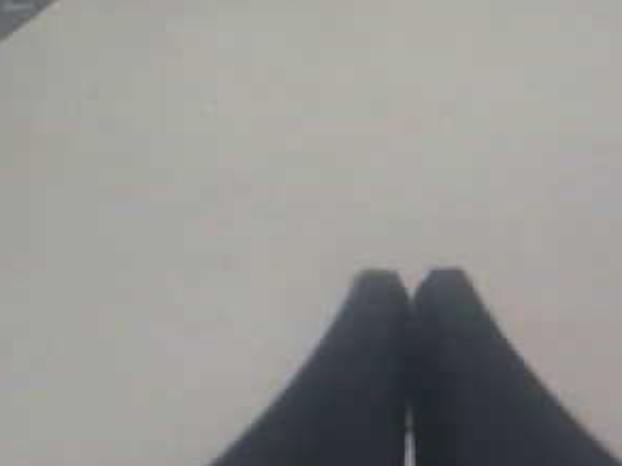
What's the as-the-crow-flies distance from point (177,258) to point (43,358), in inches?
Close to 2.3 in.
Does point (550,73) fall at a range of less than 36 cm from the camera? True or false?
False.
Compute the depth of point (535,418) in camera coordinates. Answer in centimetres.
8.5 cm.
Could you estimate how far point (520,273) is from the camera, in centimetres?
Roughly 38.2 cm from the viewpoint.
